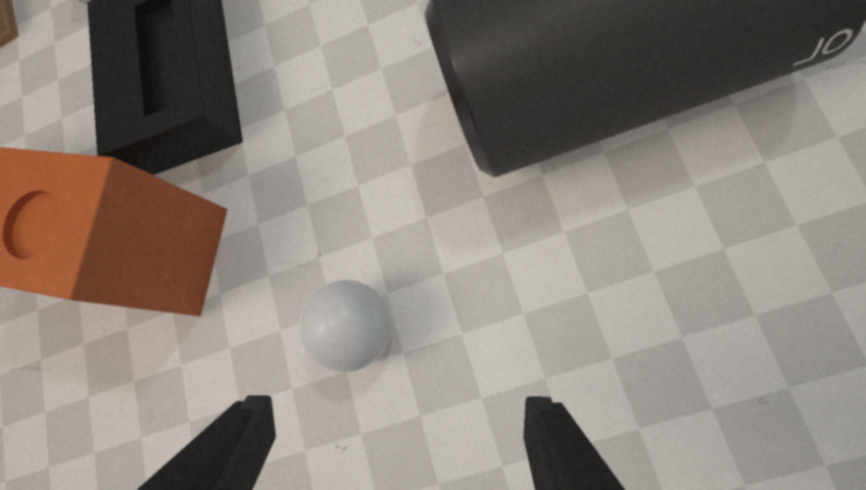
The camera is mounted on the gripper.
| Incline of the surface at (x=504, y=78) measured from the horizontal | 34° |
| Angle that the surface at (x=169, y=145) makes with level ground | 90° |
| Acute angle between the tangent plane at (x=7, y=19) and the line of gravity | 0° |
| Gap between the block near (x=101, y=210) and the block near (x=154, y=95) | 1 cm |
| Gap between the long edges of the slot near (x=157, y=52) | 2 cm |
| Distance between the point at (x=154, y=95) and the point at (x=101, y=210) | 8 cm |
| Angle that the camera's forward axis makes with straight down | 19° |
